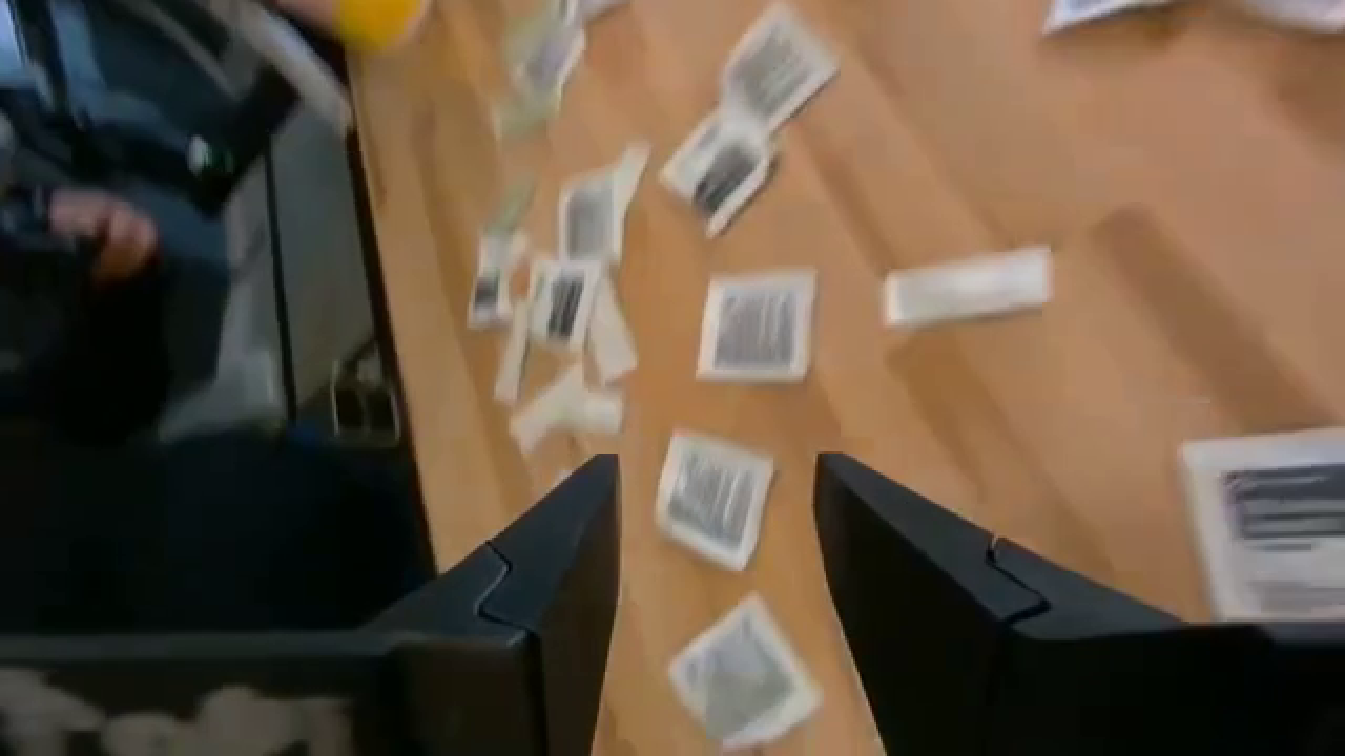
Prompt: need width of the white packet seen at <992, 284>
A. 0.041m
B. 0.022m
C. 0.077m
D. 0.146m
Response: B.

